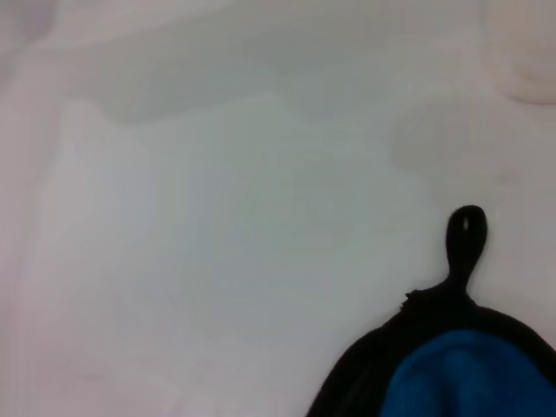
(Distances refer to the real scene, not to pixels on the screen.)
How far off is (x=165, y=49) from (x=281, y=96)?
0.071 m

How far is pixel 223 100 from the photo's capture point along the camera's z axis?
10.04 inches

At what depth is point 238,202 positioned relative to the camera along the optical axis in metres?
0.237

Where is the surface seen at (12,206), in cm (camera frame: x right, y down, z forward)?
(-14.0, -0.2, 27.4)

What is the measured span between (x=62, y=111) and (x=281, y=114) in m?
0.124

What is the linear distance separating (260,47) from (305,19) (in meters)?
0.025

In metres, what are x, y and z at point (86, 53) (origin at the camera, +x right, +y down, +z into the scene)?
(-0.106, -0.084, 0.286)

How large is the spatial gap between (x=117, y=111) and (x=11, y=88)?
0.252ft

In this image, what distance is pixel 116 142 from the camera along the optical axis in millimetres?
267

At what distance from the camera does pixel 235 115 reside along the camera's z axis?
25.1 centimetres

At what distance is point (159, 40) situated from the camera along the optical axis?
27.5cm

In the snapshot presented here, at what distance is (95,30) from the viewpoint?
0.288m

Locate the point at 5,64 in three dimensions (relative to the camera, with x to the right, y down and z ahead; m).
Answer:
(-0.158, -0.082, 0.302)

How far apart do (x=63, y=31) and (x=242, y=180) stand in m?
0.145

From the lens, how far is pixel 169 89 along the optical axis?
0.872 feet

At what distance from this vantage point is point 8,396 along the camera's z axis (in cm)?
23.8

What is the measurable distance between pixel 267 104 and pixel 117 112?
0.266ft

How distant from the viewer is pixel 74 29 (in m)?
0.293
